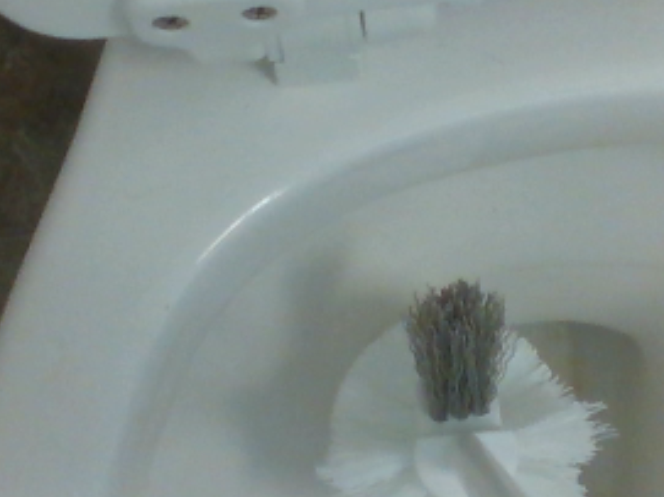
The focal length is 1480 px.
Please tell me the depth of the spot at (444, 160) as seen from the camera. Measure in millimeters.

Close to 387 millimeters.

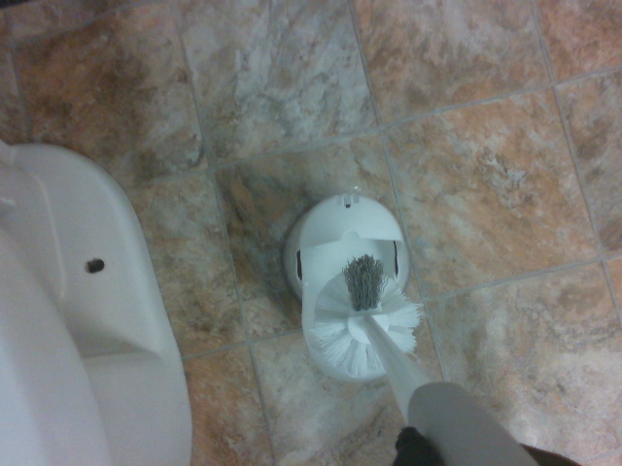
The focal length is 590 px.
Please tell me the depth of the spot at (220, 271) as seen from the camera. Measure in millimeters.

Close to 666 millimeters.

